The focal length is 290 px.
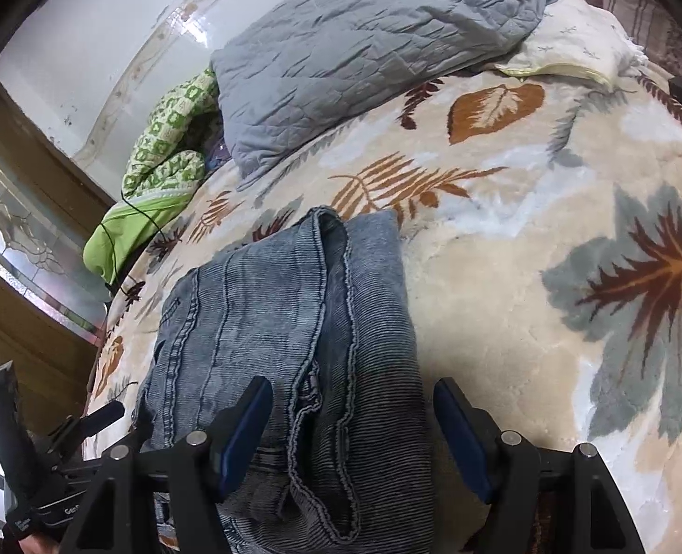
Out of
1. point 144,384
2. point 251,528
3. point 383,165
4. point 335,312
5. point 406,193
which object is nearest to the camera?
point 251,528

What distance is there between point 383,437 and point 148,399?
168 mm

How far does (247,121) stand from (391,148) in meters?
0.277

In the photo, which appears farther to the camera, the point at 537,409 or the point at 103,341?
the point at 103,341

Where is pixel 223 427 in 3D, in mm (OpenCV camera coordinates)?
(-38, 47, 77)

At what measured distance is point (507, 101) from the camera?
9.62 inches

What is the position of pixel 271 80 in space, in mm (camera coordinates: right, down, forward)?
(-115, -328, 384)

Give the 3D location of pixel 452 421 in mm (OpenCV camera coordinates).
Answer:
(38, 48, 82)

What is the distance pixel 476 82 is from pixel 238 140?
389 mm

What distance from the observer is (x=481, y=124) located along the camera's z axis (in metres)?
0.237

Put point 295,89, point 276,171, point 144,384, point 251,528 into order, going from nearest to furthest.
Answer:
point 251,528
point 144,384
point 295,89
point 276,171

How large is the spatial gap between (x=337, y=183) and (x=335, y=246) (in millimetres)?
158

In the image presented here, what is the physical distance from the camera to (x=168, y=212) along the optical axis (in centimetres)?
57.0

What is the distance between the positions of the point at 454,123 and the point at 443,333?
0.241m

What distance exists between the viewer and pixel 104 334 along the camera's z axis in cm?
54.4

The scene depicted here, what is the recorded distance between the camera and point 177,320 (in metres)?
0.193

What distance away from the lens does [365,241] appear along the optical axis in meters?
0.165

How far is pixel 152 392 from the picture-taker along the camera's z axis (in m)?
0.158

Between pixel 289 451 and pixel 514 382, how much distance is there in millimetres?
100

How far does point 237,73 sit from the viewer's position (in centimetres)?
44.3

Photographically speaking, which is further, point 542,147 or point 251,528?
point 542,147

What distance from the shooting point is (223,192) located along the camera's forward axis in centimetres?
51.8

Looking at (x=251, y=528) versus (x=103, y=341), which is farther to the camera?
(x=103, y=341)
